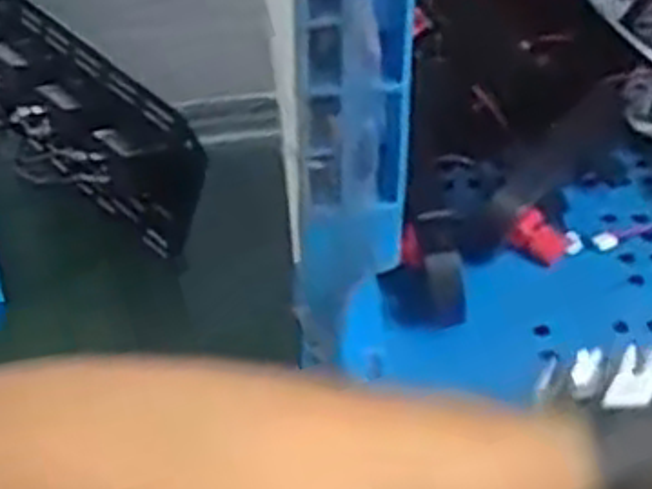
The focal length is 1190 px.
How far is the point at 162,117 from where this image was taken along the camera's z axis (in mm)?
576

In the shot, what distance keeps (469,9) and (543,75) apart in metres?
0.063

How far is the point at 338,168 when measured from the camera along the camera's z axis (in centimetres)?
38.7

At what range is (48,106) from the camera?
23.53 inches

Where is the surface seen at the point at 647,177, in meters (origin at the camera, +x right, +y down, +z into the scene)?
(0.163, -0.035, 0.626)

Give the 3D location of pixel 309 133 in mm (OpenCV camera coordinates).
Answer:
(-6, -35, 373)

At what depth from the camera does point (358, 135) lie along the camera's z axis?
0.378 meters

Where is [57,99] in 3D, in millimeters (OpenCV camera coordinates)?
(-139, -75, 600)

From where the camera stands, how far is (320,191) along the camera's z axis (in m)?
0.392

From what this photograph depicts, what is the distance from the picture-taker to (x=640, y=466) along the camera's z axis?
13.46 inches

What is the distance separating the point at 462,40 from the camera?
601 millimetres

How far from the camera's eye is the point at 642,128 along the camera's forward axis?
0.618 meters

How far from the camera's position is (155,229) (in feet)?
2.000

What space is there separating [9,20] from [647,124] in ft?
1.139
